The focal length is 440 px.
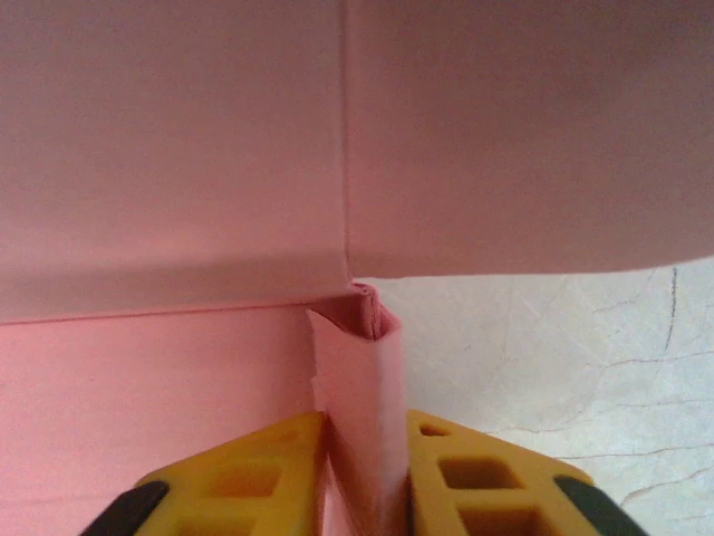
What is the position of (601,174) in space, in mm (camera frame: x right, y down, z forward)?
(64, -24, 112)

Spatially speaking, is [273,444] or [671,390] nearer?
[273,444]

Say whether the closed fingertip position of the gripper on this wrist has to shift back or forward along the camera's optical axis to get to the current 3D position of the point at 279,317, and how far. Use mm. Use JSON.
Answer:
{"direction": "forward", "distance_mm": 19}

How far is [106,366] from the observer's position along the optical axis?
110mm

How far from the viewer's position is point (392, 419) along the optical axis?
0.233ft

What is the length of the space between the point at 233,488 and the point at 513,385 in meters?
0.079

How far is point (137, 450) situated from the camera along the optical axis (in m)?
0.109

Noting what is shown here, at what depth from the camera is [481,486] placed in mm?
72

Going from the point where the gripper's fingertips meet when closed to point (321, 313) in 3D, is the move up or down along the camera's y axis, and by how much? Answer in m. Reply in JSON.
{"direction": "up", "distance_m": 0.025}

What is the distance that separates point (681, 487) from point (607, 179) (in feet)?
0.302

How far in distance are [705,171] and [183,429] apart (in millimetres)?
150

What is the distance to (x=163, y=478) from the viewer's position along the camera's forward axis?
6.5 centimetres

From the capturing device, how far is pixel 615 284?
0.393ft

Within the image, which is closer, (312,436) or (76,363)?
(312,436)

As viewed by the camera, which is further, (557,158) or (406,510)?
(557,158)

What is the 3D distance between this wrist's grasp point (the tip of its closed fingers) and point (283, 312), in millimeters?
36

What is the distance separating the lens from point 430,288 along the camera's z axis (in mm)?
114

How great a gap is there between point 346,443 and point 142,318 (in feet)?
0.211

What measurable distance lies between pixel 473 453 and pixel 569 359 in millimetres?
63

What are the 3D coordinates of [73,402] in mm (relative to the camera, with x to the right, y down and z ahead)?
(-69, 33, 107)

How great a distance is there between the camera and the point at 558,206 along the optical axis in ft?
0.372

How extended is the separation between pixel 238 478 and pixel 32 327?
75mm

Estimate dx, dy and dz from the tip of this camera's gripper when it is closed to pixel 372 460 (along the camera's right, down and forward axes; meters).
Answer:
(0.002, -0.003, -0.020)

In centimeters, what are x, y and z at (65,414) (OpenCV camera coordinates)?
(-7.1, 3.6, 10.7)

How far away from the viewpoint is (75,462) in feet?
0.353
